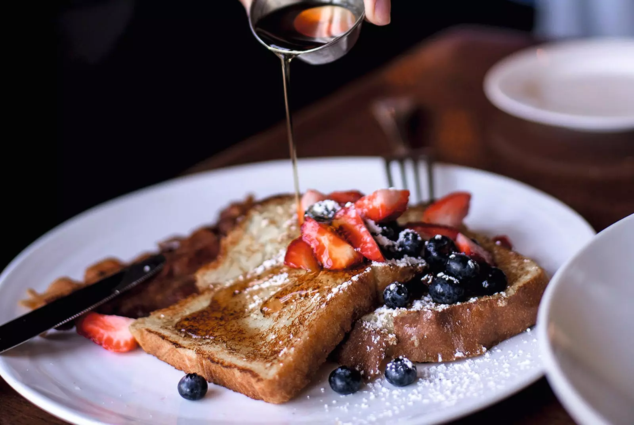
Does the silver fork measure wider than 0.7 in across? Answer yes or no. yes
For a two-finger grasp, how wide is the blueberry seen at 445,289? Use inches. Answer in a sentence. I'd put it at 0.5 in.
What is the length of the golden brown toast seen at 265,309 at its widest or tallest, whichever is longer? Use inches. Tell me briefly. Best guess, 4.6 in.
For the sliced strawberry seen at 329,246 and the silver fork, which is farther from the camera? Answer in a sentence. My answer is the silver fork.
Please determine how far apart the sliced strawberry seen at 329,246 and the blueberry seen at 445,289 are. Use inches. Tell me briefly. About 2.0 in, straight-line.
